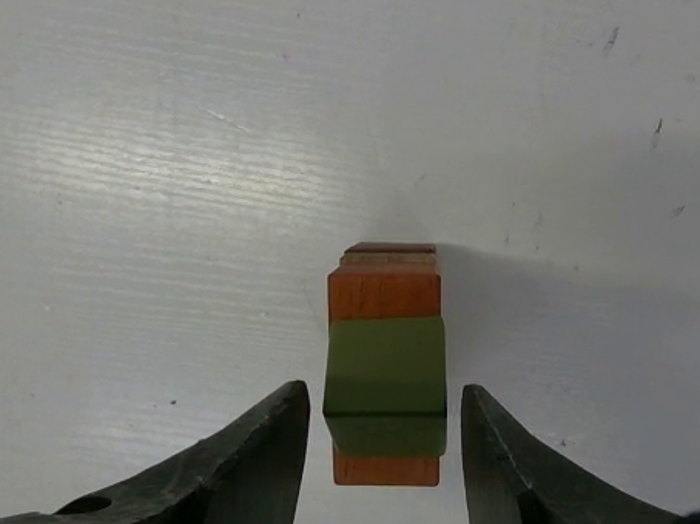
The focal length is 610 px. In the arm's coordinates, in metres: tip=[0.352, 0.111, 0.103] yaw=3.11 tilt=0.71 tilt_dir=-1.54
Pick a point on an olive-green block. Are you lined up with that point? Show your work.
Olive-green block: pixel (386, 364)
Where the gripper would land if it went straight down: (381, 398)
Gap right in the picture ≈ 0.001 m
Gap up in the picture ≈ 0.009 m
Picture right, in the arm's axes = (cos(yaw), sin(yaw)) = (cos(3.11), sin(3.11)) = (-1.000, 0.032)
Picture up, in the arm's axes = (-sin(yaw), cos(yaw)) = (-0.032, -1.000)
Move = gap right * picture right + gap up * picture up = 0.001 * (-1.000, 0.032) + 0.009 * (-0.032, -1.000) = (-0.001, -0.009) m
New position = tip + move = (0.352, 0.111) + (-0.001, -0.009) = (0.351, 0.102) m
Length of the move = sqrt((-0.001)^2 + (-0.009)^2) = 0.009 m
Lined up (within 0.02 m)? 0.009 < 0.02, so yes
